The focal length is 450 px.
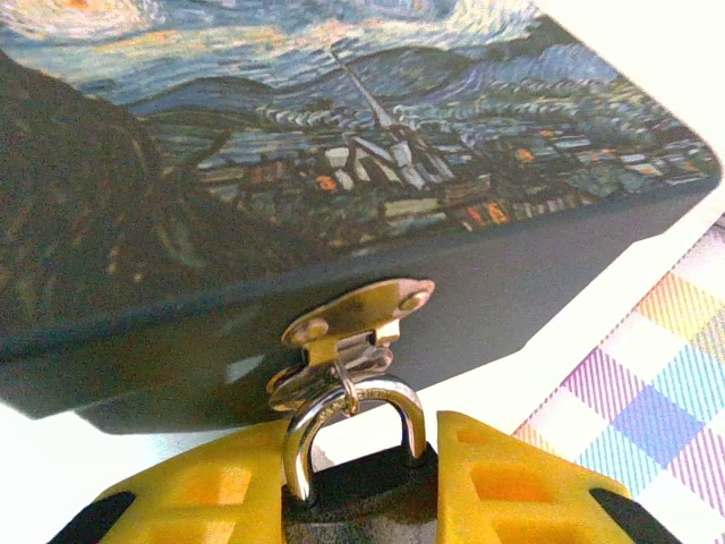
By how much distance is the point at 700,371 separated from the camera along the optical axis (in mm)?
668

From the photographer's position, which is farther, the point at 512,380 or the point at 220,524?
the point at 512,380

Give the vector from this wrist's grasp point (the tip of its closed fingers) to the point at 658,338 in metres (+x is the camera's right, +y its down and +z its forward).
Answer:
(0.491, 0.070, 0.622)

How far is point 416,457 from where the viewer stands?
0.076 metres

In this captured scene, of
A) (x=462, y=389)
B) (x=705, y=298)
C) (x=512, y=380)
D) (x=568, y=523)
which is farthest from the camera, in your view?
(x=705, y=298)

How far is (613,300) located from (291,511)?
26.14 inches

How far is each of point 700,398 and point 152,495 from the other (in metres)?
0.817

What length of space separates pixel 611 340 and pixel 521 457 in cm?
79.5

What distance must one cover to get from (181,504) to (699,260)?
902mm

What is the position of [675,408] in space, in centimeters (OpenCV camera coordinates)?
(48.2, 20.4, 66.3)

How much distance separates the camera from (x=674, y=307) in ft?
2.374

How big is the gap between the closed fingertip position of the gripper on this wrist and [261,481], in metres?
0.031

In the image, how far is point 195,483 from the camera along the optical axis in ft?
0.221

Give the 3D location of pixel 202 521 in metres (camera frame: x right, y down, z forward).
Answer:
(-0.020, 0.032, 0.057)

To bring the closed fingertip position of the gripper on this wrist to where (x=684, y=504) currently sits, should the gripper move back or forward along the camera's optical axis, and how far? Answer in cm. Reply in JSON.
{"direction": "forward", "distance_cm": 51.7}

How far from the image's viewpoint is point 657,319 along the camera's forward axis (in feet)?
2.391

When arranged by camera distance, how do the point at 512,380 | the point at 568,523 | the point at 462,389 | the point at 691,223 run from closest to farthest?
1. the point at 568,523
2. the point at 462,389
3. the point at 512,380
4. the point at 691,223

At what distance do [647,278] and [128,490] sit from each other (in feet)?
2.472

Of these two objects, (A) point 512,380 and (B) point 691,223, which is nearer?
(A) point 512,380

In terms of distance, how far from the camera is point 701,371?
2.190ft

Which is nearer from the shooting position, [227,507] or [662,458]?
[227,507]

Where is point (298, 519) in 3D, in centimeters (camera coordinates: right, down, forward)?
(-0.9, 3.9, 7.0)

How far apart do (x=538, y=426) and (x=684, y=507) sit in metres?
0.210

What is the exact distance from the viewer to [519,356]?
538 mm

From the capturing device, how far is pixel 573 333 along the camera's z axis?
60.5 centimetres

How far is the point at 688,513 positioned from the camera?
60.4 centimetres

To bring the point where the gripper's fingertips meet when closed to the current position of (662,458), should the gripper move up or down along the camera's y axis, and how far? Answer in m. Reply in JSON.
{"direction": "down", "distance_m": 0.236}
